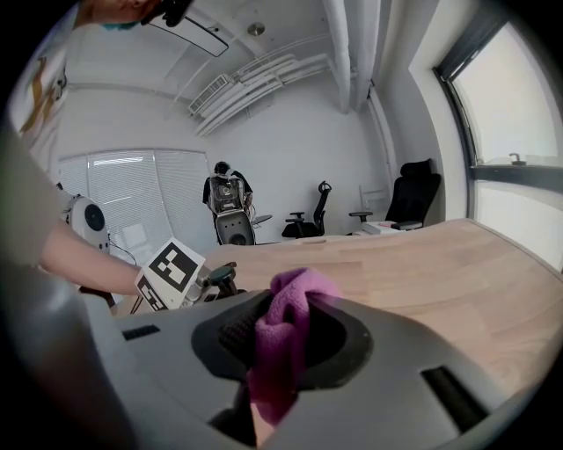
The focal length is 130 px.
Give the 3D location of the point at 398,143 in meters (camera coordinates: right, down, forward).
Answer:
(1.298, -0.931, 1.099)

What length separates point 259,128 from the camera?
208.3 cm

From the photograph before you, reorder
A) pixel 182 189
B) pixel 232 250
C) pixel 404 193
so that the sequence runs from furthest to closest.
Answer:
pixel 182 189 → pixel 404 193 → pixel 232 250

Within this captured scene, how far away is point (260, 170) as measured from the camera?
228.3 cm

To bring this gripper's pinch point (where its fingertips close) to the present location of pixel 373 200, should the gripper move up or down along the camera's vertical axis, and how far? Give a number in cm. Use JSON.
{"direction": "up", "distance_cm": 40.2}

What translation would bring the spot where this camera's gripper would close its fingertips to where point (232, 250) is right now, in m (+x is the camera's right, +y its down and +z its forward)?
(-0.283, 0.094, 0.598)

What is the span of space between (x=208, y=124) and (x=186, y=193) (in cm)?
142.3

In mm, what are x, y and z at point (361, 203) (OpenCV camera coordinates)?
(1144, -319, 1818)

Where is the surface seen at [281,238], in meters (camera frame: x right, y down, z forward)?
(-0.070, 0.265, 2.497)

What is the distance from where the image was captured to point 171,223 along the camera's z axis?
1.78 meters

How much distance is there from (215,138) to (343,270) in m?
3.41

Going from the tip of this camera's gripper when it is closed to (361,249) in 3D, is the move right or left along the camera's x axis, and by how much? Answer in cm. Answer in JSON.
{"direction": "right", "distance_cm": 24.4}

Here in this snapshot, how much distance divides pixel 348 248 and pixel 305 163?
1.89 m

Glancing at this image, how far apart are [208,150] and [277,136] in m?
1.59

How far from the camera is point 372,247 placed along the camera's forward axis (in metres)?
0.36

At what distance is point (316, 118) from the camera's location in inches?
67.37

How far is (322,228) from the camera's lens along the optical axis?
1828mm

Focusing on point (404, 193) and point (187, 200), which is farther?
point (187, 200)

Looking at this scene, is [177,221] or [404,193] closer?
[404,193]

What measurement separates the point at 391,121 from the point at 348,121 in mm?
663

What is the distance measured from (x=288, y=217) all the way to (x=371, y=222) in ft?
4.91

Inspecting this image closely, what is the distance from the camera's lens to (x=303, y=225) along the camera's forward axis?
1968 mm

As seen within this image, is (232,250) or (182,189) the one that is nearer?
(232,250)

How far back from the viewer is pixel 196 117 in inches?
81.76

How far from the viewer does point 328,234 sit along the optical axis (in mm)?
2142

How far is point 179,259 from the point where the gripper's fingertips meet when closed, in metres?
0.15

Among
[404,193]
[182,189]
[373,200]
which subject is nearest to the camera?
[404,193]
